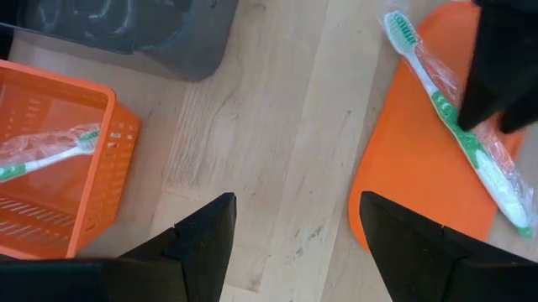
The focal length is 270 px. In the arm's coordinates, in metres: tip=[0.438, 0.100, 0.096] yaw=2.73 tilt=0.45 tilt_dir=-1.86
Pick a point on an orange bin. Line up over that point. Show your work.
Orange bin: pixel (92, 168)
Spot straight below the gripper: (292, 191)
Gap right in the picture: about -0.116 m
Gap up in the picture: about 0.016 m
Picture right, in the arm's axes = (cos(yaw), sin(yaw)) = (cos(2.73), sin(2.73)) = (-0.916, 0.400)
Picture up, in the arm's axes = (-sin(yaw), cos(yaw)) = (-0.400, -0.916)
Move = gap right * picture right + gap up * picture up = -0.116 * (-0.916, 0.400) + 0.016 * (-0.400, -0.916) = (0.100, -0.061) m
New position = tip + move = (0.438, 0.100) + (0.100, -0.061) = (0.538, 0.039) m
Length of the move = sqrt(0.100^2 + (-0.061)^2) = 0.117 m
Lined up to begin with (within 0.02 m)? 0.117 >= 0.02, so no
